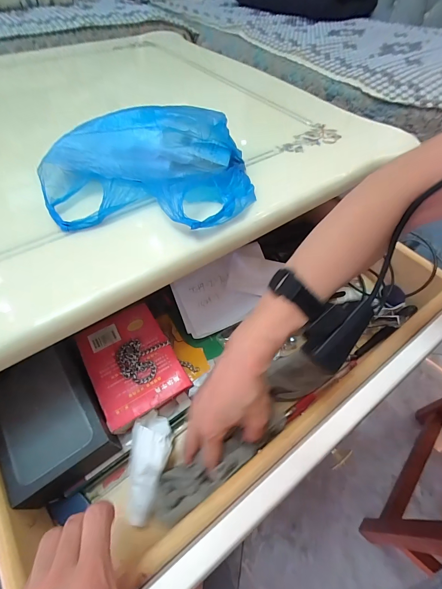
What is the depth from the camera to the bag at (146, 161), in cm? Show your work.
Edge pixels: (37, 171), (245, 166)
Real size parallel to the image plane: about 23.4 cm
Size in the image = sqrt((245 - 37)^2 + (171 - 166)^2) = 208 px
Focal length: about 290 px
Distance from the camera = focal length * real size / size in the image = 290 * 23.4 / 208 = 32.6 cm
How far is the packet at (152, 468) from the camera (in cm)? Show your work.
Edge pixels: (153, 410), (142, 526)
Real size parallel to the image plane: about 12.4 cm
Size in the image = sqrt((153 - 142)^2 + (526 - 410)^2) = 117 px
Distance from the camera = focal length * real size / size in the image = 290 * 12.4 / 117 = 30.7 cm
